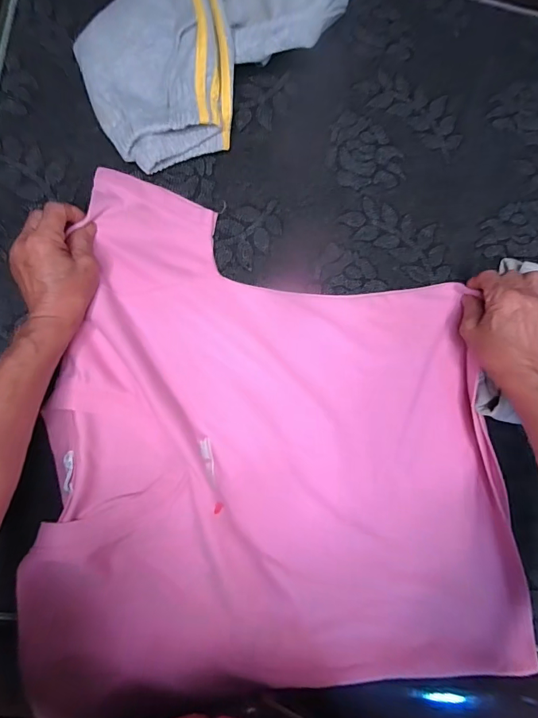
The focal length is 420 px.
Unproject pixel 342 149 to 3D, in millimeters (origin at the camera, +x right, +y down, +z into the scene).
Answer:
(82, -234, 444)

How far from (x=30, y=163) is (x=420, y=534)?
0.547m

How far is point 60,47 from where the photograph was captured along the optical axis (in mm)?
394

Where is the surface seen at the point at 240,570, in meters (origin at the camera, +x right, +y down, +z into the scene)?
(-0.027, 0.196, 0.410)

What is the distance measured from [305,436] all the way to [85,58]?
433mm

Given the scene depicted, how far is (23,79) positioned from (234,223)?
0.252m

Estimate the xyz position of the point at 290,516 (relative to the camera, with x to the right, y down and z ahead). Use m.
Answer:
(0.021, 0.155, 0.428)

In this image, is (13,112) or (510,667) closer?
(13,112)

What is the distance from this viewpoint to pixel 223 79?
0.386 metres

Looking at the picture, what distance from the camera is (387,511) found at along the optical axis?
0.446 meters

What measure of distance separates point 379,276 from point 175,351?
23.5cm

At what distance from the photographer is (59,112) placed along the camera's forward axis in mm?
396

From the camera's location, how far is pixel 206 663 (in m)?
0.402

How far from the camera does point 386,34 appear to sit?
1.482ft

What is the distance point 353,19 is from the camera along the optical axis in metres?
0.442

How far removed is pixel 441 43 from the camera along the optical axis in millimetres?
455

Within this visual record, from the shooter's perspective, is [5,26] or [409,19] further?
[409,19]

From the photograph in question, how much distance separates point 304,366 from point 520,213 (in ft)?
1.028

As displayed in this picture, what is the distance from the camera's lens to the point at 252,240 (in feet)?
1.426

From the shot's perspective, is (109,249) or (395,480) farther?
(395,480)

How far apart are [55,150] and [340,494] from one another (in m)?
0.452
